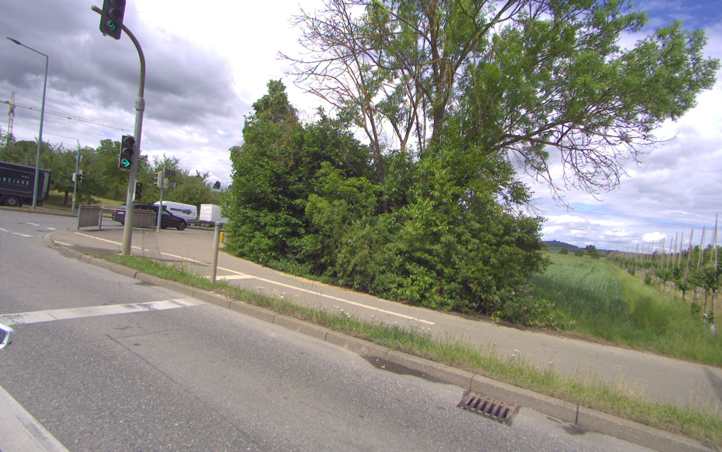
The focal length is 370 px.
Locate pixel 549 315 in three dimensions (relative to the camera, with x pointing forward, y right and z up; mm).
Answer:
(10132, 5111, -2086)

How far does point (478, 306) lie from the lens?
34.3 feet

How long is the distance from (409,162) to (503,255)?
5.59 m

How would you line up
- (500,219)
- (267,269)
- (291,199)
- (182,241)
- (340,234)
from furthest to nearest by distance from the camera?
(182,241)
(291,199)
(267,269)
(340,234)
(500,219)

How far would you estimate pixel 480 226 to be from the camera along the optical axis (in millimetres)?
10250

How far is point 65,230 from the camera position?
16.0 m

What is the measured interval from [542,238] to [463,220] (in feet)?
8.17

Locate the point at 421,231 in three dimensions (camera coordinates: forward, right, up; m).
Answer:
(10.86, 1.73, 0.14)

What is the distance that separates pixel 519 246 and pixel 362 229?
466 centimetres

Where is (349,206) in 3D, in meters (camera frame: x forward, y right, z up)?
(11.71, -0.42, 0.89)

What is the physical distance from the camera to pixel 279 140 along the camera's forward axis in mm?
13050

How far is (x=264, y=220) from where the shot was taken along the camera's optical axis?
43.0ft

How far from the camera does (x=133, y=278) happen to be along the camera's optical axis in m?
7.72

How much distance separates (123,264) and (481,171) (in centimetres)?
1033

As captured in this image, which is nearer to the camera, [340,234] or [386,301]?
[386,301]

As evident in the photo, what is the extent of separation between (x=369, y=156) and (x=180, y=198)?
124 feet

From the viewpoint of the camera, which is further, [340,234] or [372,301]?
[340,234]

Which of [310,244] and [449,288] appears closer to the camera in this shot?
[449,288]

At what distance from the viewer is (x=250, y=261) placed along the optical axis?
14080mm

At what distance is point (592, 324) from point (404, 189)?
21.2 ft

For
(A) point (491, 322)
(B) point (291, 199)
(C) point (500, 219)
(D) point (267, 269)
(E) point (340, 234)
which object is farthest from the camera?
(B) point (291, 199)

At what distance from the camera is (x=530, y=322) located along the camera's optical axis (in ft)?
31.3

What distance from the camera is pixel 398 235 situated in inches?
457
